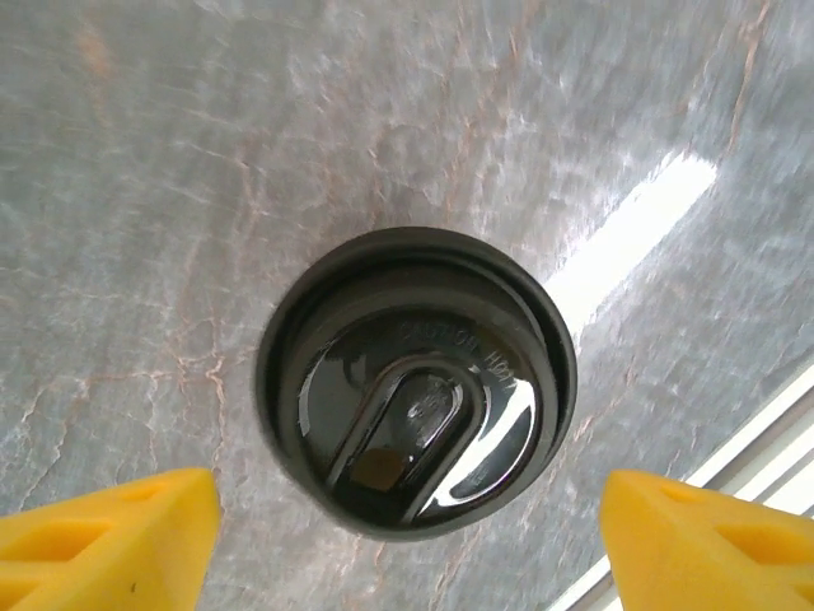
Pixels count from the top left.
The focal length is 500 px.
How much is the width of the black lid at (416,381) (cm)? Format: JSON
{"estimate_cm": 8.0}

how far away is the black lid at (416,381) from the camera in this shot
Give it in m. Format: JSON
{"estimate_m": 0.124}

